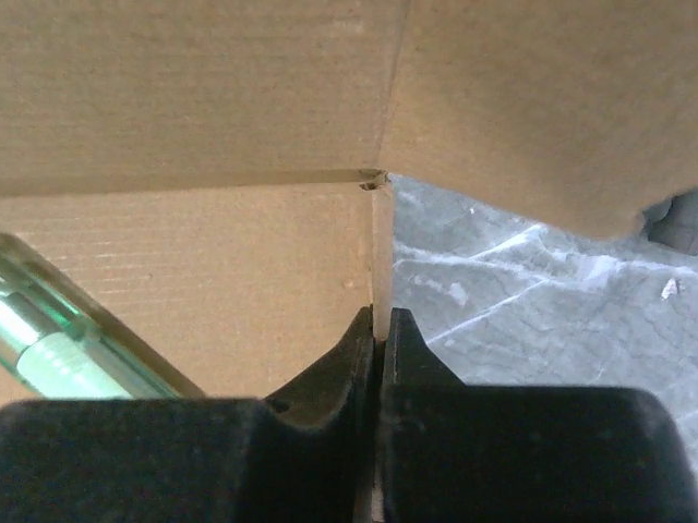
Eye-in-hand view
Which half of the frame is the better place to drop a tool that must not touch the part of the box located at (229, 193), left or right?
Right
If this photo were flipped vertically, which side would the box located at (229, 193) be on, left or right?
Left
